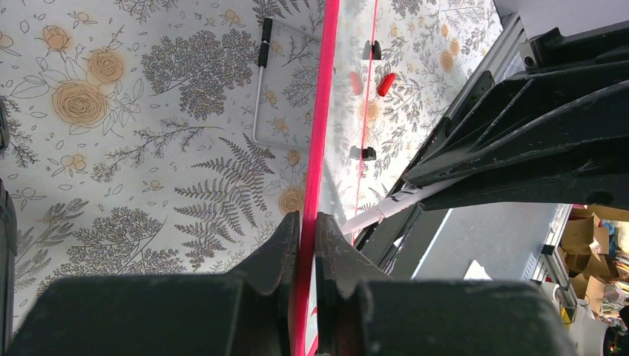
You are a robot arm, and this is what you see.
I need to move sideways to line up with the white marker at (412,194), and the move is 5.4cm right.
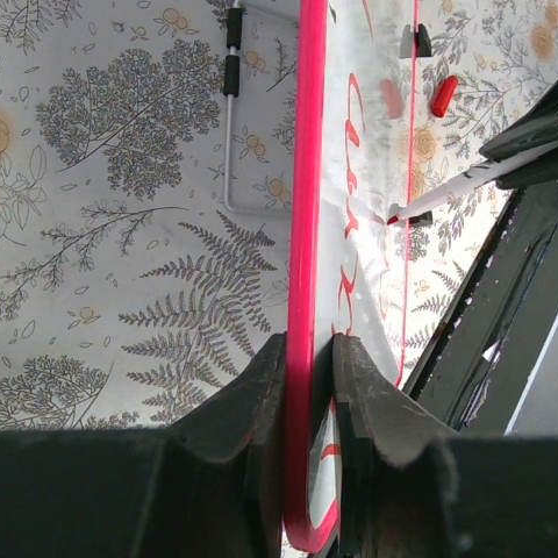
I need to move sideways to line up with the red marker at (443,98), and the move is 10.9cm right.
